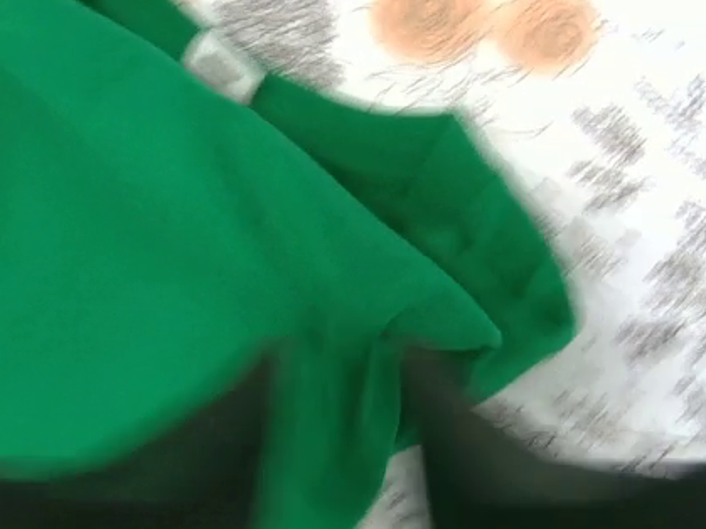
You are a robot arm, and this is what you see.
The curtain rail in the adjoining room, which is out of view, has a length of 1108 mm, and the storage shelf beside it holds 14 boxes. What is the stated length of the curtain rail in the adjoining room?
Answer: 1108 mm
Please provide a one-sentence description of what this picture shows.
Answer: The picture shows a folded green cloth item with a small white label, lying on a white surface patterned with grey sketch-like marks and orange round motifs, with dark, blurred gripper fingers at the bottom.
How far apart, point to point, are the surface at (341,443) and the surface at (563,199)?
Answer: around 11 cm
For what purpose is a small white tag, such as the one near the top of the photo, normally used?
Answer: It is normally used to show information such as the brand, size or care instructions.
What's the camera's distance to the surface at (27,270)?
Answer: around 24 cm
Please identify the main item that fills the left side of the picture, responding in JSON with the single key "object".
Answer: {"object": "green cloth item"}
